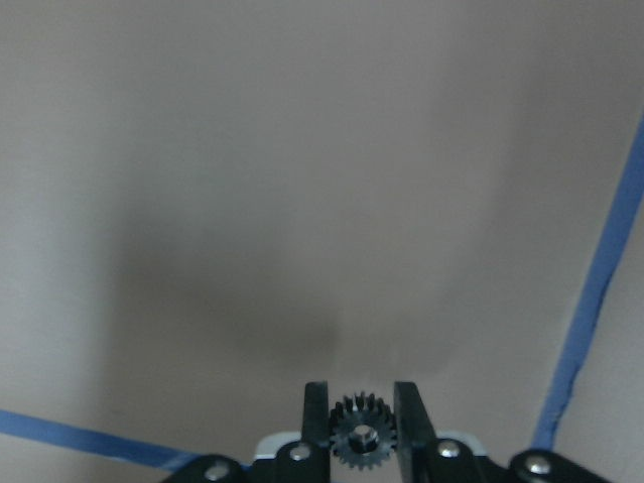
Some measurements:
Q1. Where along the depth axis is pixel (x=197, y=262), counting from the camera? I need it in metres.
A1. Around 0.173 metres.

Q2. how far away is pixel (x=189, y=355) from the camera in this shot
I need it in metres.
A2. 0.179 metres from the camera.

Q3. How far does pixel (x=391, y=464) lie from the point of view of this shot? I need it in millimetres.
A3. The depth is 186 millimetres.

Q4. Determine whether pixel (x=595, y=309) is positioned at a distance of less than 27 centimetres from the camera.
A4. yes

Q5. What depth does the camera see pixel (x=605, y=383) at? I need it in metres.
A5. 0.181 metres.

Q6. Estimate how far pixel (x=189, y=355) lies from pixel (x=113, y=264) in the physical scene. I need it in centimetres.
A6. Around 4.4 centimetres, point to point.

